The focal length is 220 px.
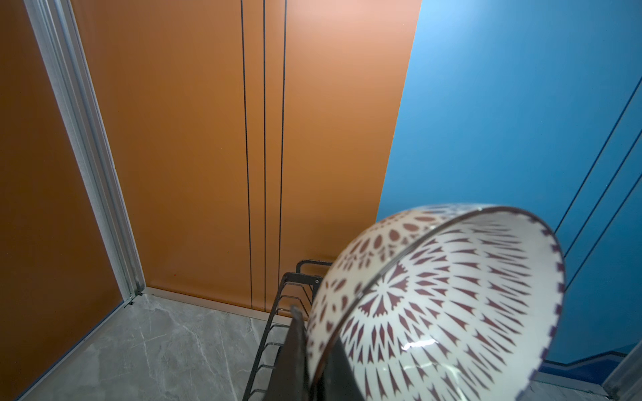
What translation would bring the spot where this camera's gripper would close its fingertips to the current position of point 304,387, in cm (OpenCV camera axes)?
(-0.1, -0.3, -3.4)

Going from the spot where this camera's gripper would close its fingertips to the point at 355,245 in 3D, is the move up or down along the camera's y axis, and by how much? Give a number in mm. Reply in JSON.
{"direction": "up", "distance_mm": 35}

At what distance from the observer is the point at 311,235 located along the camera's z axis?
503 mm

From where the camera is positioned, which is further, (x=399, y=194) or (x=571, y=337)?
(x=571, y=337)

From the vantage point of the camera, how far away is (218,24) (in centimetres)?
37.8

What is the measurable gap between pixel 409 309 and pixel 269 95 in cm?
38.6

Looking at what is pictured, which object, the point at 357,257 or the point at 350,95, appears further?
the point at 350,95

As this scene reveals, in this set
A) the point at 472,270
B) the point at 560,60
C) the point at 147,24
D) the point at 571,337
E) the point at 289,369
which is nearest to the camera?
the point at 289,369

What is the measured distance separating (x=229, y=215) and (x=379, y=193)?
33.5 centimetres

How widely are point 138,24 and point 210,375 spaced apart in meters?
0.630

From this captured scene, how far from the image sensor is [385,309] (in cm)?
13.1

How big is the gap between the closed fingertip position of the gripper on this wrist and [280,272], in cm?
48.6

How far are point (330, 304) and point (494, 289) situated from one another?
0.098 m

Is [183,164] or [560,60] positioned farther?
[183,164]

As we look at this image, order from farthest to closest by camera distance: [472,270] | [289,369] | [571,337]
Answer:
[571,337], [472,270], [289,369]

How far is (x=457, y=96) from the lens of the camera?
36.2 cm

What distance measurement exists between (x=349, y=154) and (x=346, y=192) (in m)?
0.073

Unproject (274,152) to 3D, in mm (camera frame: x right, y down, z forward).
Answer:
(-76, -81, 446)

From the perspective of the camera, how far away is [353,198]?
45.5cm

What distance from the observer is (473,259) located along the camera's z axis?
113 millimetres

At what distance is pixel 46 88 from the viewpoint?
0.411 m

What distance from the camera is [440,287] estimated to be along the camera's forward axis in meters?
0.125

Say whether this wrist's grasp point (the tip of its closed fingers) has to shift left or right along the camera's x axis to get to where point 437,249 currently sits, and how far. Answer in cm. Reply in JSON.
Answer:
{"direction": "right", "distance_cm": 6.6}

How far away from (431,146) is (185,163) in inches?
19.40

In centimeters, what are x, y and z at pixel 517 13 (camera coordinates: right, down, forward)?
(28.7, -24.0, 31.5)

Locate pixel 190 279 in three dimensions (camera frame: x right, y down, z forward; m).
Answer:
(-0.335, 0.211, 0.615)

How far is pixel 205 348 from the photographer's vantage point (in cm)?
49.5
